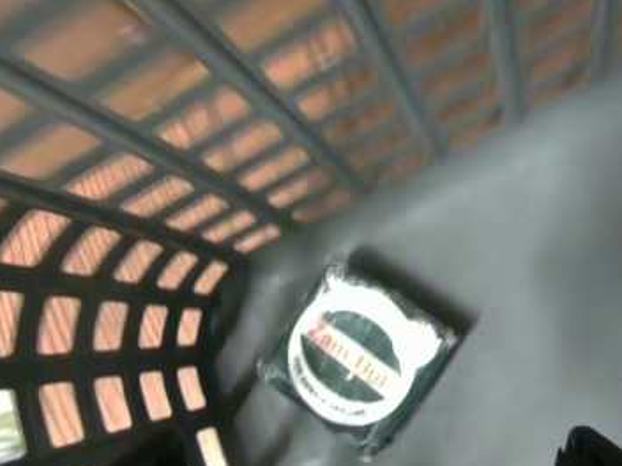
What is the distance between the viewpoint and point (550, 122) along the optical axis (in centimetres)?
24.1

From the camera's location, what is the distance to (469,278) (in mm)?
250

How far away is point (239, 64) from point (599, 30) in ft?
0.423

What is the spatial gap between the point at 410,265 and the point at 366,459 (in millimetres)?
87

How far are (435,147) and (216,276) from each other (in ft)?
0.379

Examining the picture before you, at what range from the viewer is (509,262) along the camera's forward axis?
0.244 metres

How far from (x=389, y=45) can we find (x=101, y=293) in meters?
0.138

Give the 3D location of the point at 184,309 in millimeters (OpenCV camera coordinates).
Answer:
(-56, 35, 264)

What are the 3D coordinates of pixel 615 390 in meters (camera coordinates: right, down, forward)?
(0.125, 0.065, 0.220)

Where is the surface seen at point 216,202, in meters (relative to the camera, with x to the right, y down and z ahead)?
(-0.034, -0.011, 0.219)

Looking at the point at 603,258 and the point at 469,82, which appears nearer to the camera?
the point at 469,82

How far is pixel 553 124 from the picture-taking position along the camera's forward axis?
24.1 centimetres

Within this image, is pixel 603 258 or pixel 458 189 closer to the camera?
pixel 603 258

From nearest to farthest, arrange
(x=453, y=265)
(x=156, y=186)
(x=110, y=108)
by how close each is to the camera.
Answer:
(x=110, y=108) < (x=156, y=186) < (x=453, y=265)

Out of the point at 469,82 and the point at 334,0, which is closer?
the point at 334,0

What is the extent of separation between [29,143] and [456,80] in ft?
0.431

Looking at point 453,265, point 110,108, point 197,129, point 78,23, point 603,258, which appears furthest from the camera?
point 453,265

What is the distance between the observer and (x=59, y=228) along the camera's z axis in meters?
0.192

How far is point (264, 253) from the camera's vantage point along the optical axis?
0.905 feet

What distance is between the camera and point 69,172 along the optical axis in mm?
171

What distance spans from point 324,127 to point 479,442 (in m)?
0.148

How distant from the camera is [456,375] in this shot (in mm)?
245

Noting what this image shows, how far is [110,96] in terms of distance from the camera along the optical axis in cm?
14.8
